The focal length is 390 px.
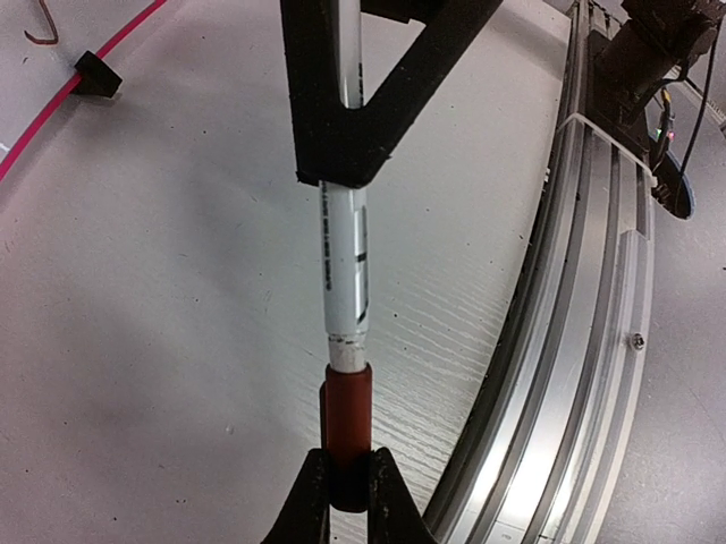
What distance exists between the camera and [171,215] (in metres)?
0.177

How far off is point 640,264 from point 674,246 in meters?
0.067

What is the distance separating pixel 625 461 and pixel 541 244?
0.139m

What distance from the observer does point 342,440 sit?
8.5 cm

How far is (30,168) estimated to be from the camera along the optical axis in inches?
6.63

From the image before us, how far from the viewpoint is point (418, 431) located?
0.161m

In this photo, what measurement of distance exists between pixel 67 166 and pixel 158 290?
0.333 feet

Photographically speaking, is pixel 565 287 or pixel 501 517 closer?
pixel 501 517

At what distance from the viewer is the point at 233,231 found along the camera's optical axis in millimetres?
180

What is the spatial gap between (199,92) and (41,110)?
9.8cm

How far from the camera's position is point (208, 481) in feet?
0.446

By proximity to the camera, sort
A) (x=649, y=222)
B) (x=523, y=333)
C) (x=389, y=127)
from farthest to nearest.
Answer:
(x=649, y=222) > (x=523, y=333) > (x=389, y=127)

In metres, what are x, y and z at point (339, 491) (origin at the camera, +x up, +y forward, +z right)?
(-0.057, 0.086, -0.003)

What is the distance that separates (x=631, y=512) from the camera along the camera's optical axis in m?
0.150

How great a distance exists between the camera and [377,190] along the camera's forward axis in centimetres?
20.5

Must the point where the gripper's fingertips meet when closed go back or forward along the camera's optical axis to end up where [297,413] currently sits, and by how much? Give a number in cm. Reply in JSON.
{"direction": "forward", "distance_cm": 6.1}

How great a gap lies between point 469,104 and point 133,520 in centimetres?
31.2

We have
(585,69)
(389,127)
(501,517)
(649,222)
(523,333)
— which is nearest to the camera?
(389,127)

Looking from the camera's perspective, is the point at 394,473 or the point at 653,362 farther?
the point at 653,362

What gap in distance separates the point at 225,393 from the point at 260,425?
20mm

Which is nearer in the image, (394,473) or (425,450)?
(394,473)

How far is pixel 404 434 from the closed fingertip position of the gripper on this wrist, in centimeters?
7.4

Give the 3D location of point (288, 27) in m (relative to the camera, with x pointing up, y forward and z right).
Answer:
(0.049, 0.069, -0.013)

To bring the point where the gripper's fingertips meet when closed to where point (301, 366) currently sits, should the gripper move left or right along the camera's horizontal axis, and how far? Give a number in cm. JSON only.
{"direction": "left", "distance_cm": 2.3}

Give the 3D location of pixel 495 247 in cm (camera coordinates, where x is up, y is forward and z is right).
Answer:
(1.0, 20.7, 8.0)

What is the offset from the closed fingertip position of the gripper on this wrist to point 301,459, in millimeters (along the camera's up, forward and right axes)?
(-30, 54, -22)

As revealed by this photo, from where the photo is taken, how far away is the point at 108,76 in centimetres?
17.9
